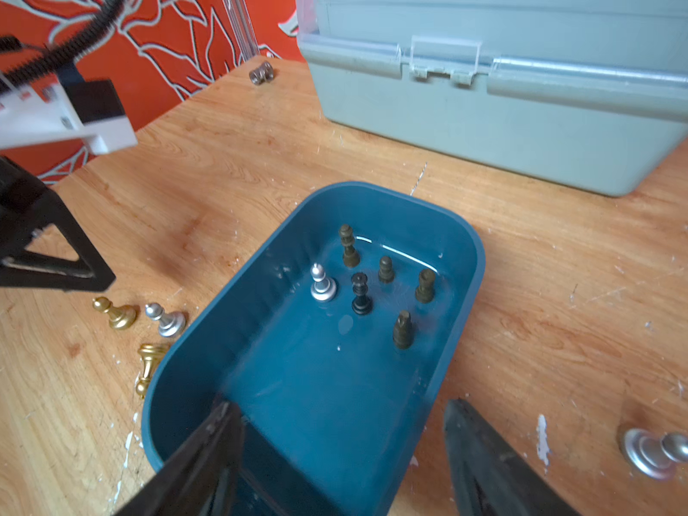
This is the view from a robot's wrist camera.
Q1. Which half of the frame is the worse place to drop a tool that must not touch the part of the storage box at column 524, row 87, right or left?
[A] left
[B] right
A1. [B]

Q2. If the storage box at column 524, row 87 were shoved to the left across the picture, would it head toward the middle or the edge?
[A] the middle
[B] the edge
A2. [A]

